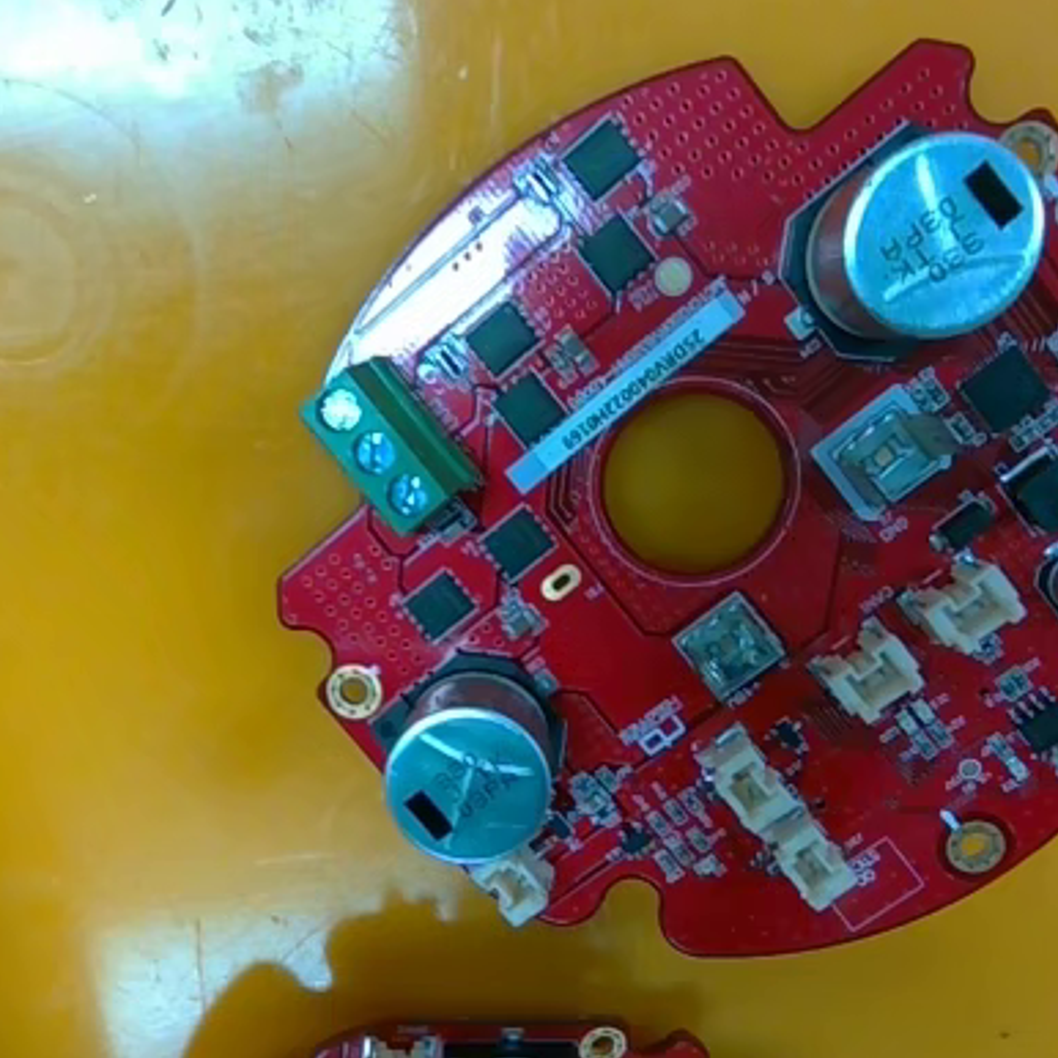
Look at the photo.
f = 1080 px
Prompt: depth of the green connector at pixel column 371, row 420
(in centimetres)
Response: 9.8

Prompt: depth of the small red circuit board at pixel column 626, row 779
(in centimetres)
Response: 11.8

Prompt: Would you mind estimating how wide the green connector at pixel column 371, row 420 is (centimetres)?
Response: 1.5

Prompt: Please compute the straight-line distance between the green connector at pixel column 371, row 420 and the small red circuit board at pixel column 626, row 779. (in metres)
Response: 0.048

